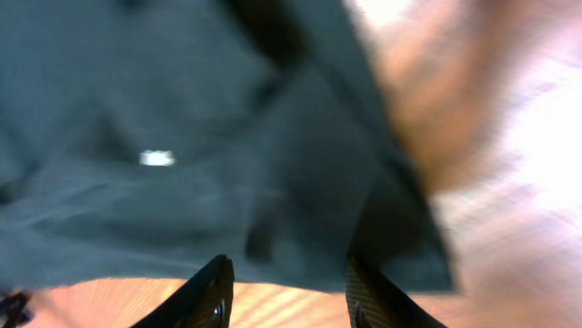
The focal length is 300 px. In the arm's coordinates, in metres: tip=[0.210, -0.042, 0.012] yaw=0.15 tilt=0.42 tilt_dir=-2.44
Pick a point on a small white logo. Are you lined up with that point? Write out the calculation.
Small white logo: pixel (152, 158)
Spot straight below the gripper: (310, 220)
Offset right in the picture ≈ -0.073 m
Offset up in the picture ≈ 0.009 m
Picture right, in the arm's axes = (cos(yaw), sin(yaw)) = (cos(0.15), sin(0.15)) = (0.989, 0.149)
Picture up, in the arm's axes = (-sin(yaw), cos(yaw)) = (-0.149, 0.989)
Move = offset right × picture right + offset up × picture up = -0.073 × (0.989, 0.149) + 0.009 × (-0.149, 0.989) = (-0.074, -0.002) m
New position = tip + move = (0.210, -0.042) + (-0.074, -0.002) = (0.136, -0.044) m
Distance to move = √((-0.074)² + (-0.002)²) = 0.074 m
Lined up (within 0.02 m)? 0.074 ≥ 0.02, so no
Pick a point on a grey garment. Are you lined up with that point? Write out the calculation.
Grey garment: pixel (134, 76)
Spot straight below the gripper: (310, 220)
Offset right in the picture ≈ -0.069 m
Offset up in the picture ≈ 0.046 m
Picture right, in the arm's axes = (cos(yaw), sin(yaw)) = (cos(0.15), sin(0.15)) = (0.989, 0.149)
Picture up, in the arm's axes = (-sin(yaw), cos(yaw)) = (-0.149, 0.989)
Move = offset right × picture right + offset up × picture up = -0.069 × (0.989, 0.149) + 0.046 × (-0.149, 0.989) = (-0.075, 0.035) m
New position = tip + move = (0.210, -0.042) + (-0.075, 0.035) = (0.135, -0.007) m
Distance to move = √((-0.075)² + 0.035²) = 0.083 m
Lined up (within 0.02 m)? 0.083 ≥ 0.02, so no
